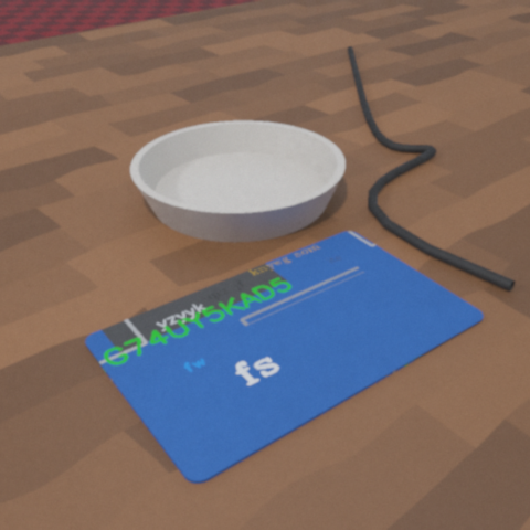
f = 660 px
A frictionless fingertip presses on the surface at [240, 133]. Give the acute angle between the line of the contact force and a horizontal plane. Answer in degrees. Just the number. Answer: 22
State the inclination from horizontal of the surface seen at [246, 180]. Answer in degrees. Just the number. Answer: 0
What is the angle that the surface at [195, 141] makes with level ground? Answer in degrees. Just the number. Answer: 68
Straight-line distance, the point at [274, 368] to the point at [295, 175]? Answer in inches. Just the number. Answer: 4
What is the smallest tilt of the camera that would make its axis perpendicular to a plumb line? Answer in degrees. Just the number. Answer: 34
